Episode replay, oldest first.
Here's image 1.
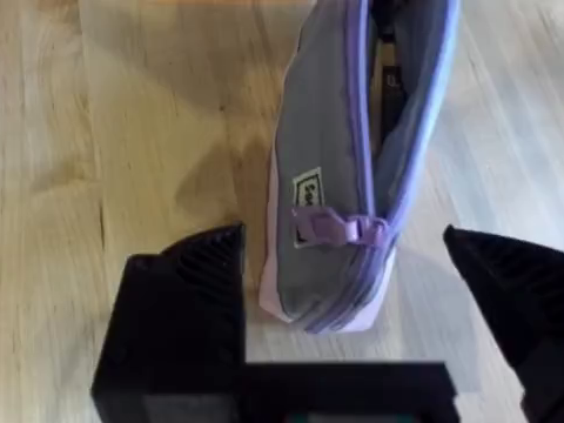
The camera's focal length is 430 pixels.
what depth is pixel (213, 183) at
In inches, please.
From the lens, pixel (213, 183) is about 11.2 inches away.
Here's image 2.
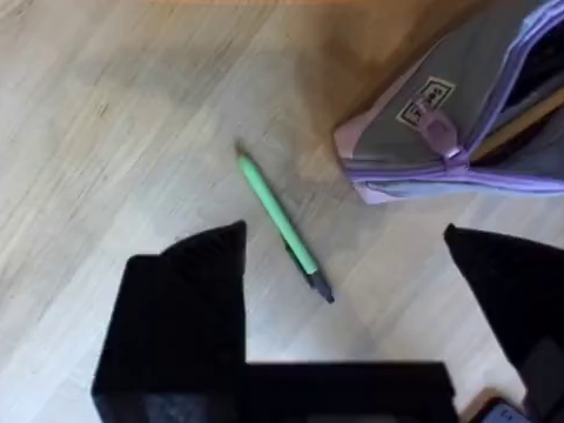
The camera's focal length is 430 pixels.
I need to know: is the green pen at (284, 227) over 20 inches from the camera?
No.
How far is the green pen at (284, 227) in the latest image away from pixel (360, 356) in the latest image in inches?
Measured in 3D, the distance from the green pen at (284, 227) in the latest image to pixel (360, 356) in the latest image is 5.7 inches.
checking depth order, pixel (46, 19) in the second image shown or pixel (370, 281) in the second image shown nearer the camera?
Weighing pixel (46, 19) in the second image shown against pixel (370, 281) in the second image shown for camera distance, the nearer is pixel (46, 19) in the second image shown.
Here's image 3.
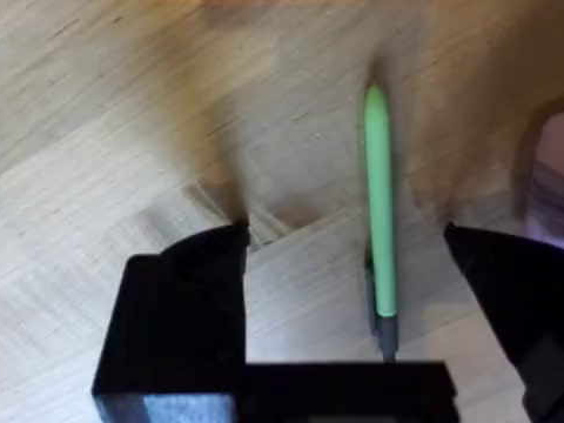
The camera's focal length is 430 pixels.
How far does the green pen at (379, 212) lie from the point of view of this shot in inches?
The green pen at (379, 212) has a depth from the camera of 7.8 inches.
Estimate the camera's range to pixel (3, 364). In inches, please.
The camera is separated from pixel (3, 364) by 8.6 inches.
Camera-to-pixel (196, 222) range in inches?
The photo places pixel (196, 222) at a depth of 7.9 inches.
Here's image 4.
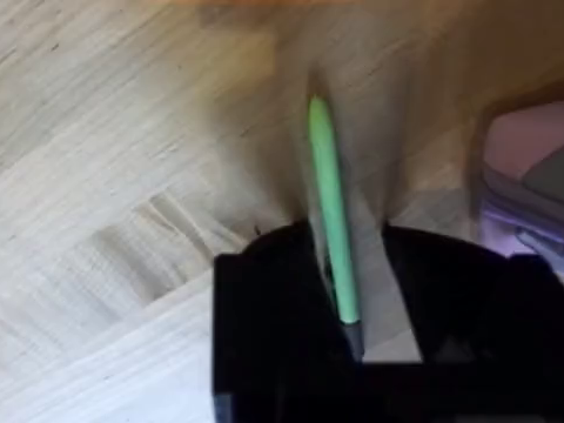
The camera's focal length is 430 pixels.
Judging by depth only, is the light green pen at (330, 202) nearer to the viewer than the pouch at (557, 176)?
No.
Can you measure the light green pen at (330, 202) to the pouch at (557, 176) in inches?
The segment joining the light green pen at (330, 202) and the pouch at (557, 176) has a length of 3.3 inches.
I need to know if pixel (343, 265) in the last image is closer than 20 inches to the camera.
Yes.
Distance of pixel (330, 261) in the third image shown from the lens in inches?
Looking through the camera, pixel (330, 261) in the third image shown is about 8.5 inches away.
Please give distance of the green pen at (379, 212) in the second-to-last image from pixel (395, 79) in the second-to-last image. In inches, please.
A straight line from the green pen at (379, 212) in the second-to-last image to pixel (395, 79) in the second-to-last image would be 2.3 inches long.
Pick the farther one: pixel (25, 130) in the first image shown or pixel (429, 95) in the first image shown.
Between pixel (25, 130) in the first image shown and pixel (429, 95) in the first image shown, the one lying at greater depth is pixel (25, 130) in the first image shown.
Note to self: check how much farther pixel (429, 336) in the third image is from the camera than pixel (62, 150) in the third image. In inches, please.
Pixel (429, 336) in the third image is farther from the camera than pixel (62, 150) in the third image by 2.4 inches.
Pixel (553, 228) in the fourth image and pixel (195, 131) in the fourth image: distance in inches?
The estimated distance from pixel (195, 131) in the fourth image to pixel (553, 228) in the fourth image is 5.6 inches.
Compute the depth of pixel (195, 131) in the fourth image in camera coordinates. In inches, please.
Looking through the camera, pixel (195, 131) in the fourth image is about 7.2 inches away.
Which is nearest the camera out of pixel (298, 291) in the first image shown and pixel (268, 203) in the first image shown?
Between pixel (268, 203) in the first image shown and pixel (298, 291) in the first image shown, the nearer to the camera turns out to be pixel (298, 291) in the first image shown.
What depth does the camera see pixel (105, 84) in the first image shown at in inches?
Judging by eye, pixel (105, 84) in the first image shown is 11.9 inches from the camera.
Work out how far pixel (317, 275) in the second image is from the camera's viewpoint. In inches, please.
Pixel (317, 275) in the second image has a depth from the camera of 14.2 inches.
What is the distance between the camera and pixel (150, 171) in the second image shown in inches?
The distance between the lens and pixel (150, 171) in the second image shown is 12.9 inches.
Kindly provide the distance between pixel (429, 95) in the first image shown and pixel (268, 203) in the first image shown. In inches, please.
Pixel (429, 95) in the first image shown and pixel (268, 203) in the first image shown are 4.3 inches apart.
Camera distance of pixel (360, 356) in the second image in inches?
Seen from the camera, pixel (360, 356) in the second image lies at a depth of 15.4 inches.
